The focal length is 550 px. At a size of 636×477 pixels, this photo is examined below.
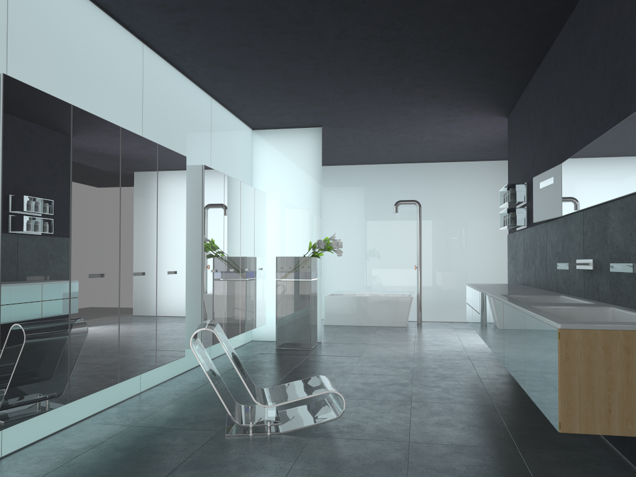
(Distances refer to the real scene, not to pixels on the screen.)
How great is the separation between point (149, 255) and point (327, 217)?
847cm

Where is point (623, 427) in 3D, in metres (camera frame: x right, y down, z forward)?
(1.53, 0.89, 2.77)

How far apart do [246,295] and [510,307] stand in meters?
4.69

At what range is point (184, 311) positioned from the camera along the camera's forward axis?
19.9 feet

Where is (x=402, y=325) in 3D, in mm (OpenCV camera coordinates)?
(1839, 1632, 11945)

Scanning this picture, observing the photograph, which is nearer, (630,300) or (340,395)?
(630,300)

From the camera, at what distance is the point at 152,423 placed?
4.78 meters

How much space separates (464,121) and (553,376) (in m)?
7.09

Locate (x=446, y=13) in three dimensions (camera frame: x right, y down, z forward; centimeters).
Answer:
(123, -227, 528)

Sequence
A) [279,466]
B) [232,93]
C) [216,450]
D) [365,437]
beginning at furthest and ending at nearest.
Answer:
[232,93] > [365,437] > [216,450] > [279,466]

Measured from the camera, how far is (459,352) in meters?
8.57

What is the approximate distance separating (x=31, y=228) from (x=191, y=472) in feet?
6.37

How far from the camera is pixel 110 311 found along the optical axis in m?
4.60

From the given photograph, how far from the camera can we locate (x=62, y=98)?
4.61m

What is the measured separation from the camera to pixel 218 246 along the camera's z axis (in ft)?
23.3

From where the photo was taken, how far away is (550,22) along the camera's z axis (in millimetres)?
5466

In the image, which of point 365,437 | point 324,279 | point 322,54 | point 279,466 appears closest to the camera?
point 279,466

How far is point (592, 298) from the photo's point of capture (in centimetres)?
460

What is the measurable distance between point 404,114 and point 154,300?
5346mm

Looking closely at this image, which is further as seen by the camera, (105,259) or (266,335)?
(266,335)

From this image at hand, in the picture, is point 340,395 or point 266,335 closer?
point 340,395

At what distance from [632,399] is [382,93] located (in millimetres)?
5866

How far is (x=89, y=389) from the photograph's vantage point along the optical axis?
4.30 m
